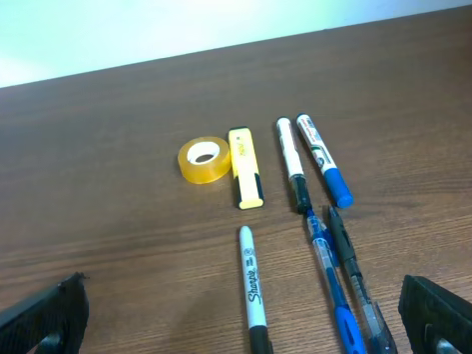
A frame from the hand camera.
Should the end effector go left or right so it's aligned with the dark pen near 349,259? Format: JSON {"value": "right"}
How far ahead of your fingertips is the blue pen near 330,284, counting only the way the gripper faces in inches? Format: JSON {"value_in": 4.3}
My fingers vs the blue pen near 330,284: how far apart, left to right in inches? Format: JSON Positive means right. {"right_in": 2.4}
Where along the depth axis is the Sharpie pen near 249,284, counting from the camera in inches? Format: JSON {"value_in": 9.3}
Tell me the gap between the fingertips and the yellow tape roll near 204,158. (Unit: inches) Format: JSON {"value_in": 10.2}
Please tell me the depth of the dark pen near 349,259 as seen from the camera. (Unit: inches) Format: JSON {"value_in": 9.6}
